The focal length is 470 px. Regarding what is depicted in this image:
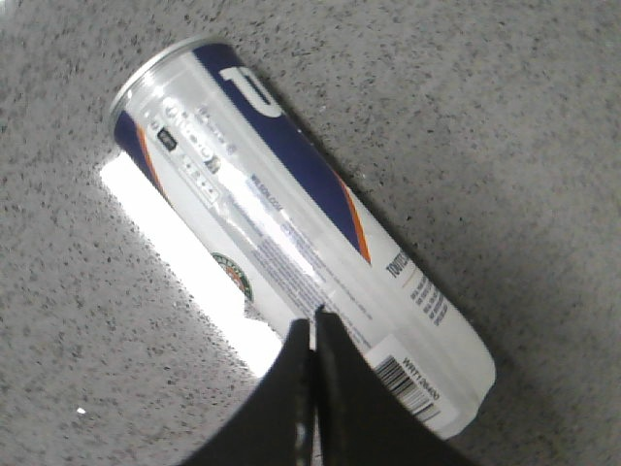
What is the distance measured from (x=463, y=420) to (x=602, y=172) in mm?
164

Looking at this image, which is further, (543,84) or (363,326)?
(543,84)

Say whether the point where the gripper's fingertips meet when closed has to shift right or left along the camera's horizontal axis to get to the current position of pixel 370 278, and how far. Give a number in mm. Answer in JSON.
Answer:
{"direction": "right", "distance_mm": 23}

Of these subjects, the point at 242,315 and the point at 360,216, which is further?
the point at 242,315

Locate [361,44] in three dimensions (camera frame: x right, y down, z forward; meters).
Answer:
(0.027, -0.101, 0.269)

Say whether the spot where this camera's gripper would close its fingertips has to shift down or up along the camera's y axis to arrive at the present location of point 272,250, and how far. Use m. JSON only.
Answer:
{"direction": "up", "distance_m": 0.020}

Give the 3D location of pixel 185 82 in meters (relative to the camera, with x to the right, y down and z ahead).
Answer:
(-0.052, -0.057, 0.195)

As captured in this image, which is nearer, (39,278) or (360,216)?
(360,216)

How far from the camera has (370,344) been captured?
0.193 m

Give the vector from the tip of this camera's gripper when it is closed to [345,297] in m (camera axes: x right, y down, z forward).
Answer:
(0.012, -0.001, 0.077)

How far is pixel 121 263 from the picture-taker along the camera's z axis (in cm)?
25.9

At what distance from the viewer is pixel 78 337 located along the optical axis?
0.840 ft

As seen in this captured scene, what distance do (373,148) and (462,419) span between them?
0.472 feet

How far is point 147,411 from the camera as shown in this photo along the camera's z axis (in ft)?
0.834

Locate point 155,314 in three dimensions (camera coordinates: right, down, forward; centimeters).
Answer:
(-8.5, 4.9, 25.7)

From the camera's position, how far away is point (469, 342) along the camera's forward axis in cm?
21.0

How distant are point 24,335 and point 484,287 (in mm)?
249

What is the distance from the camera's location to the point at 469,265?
26.2 cm

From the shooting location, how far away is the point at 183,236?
10.25 inches

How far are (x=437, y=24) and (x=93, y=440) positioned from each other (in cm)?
29.4

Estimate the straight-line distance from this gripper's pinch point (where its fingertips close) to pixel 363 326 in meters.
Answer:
0.080

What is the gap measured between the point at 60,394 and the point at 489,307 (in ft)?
0.770

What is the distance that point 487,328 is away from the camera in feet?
0.854

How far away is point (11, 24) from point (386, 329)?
0.858ft

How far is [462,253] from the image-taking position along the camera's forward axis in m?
0.263
